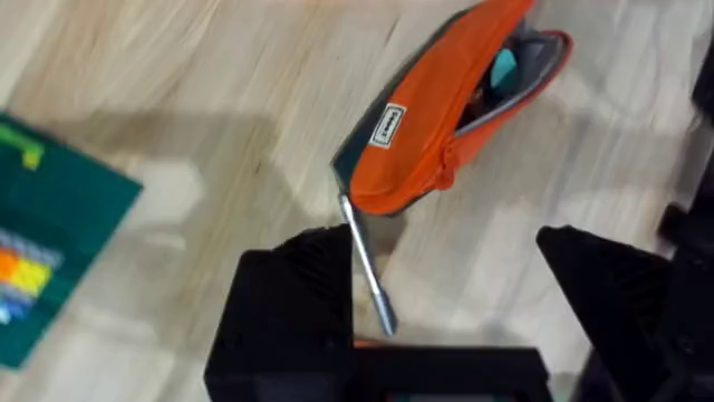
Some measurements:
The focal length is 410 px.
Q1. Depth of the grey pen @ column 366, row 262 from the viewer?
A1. approx. 369 mm

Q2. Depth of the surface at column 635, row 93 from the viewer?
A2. approx. 474 mm

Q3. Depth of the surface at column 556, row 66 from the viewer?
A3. approx. 348 mm

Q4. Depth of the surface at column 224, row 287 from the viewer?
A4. approx. 337 mm

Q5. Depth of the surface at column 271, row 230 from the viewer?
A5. approx. 347 mm

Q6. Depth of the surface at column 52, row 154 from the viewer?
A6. approx. 290 mm

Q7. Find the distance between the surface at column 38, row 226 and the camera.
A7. approx. 288 mm

